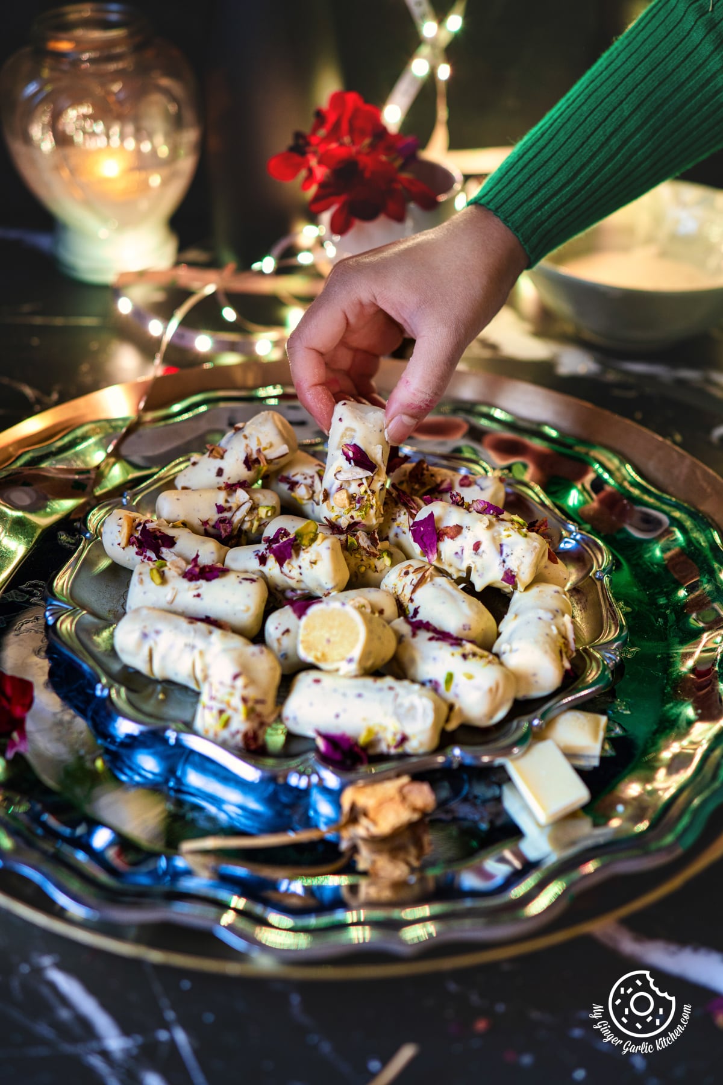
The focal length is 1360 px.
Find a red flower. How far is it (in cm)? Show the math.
Pixel: (352, 164)
Edge pixels: (296, 134), (431, 207)
Span in pixels = sqrt((431 - 296)^2 + (207 - 134)^2) = 153 px
True span ≈ 7.6 cm
Depth = focal length * true span / span in pixels = 1360 * 7.6 / 153 = 67.6 cm
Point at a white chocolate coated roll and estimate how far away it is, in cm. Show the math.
Pixel: (366, 712)
Edge pixels: (286, 699), (442, 723)
Span in pixels = sqrt((442 - 286)^2 + (723 - 699)^2) = 158 px
True span ≈ 5.2 cm
Depth = focal length * true span / span in pixels = 1360 * 5.2 / 158 = 44.8 cm
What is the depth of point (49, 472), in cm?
57.8
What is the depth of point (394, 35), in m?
0.878
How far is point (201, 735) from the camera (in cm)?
45.4
